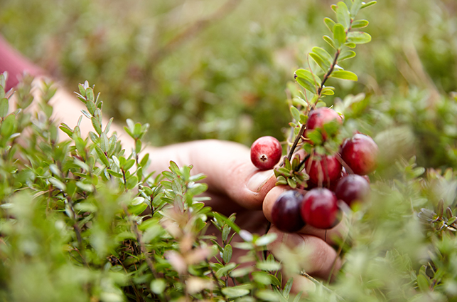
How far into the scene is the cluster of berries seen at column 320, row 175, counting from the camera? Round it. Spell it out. Six inches.
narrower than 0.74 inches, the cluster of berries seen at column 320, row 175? No.
